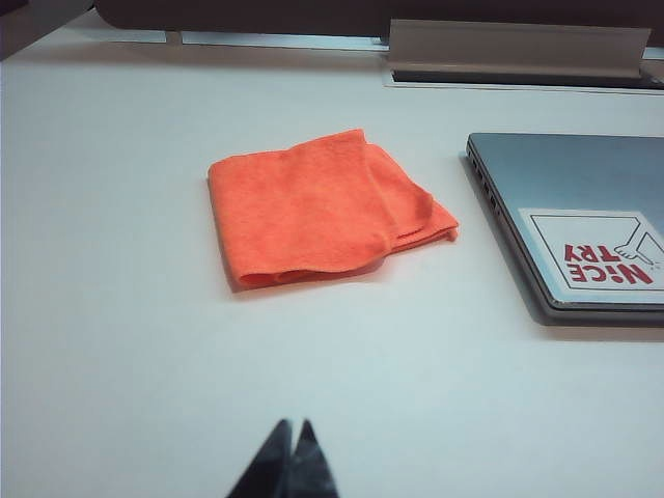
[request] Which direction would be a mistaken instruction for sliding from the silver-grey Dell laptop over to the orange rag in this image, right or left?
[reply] right
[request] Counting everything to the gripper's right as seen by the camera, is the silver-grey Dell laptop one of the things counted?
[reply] yes
